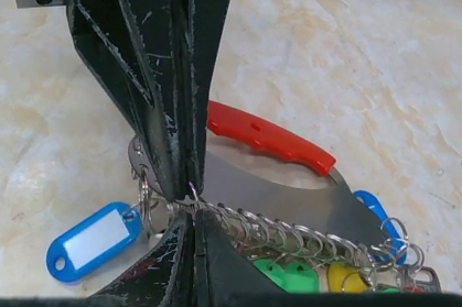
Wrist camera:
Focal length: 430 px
To crop this photo so the red grip stays in but the blue tag at column 365, row 197 is cut off, which side should I trim from, left or right?
Right.

Facing the camera, which way do I nudge the blue tag at column 365, row 197 so it gets nearer the blue-tagged key at column 103, row 236, my left or right?
Right.

Suppose the wrist-camera picture is spun 180 degrees. Of the red grip or the blue-tagged key at column 103, row 236, which ends up closer to the image's top?
The blue-tagged key.

If the red grip and the blue-tagged key at column 103, row 236 swapped places, which way would the blue-tagged key at column 103, row 236 have to move across the image, right or left?
Right.

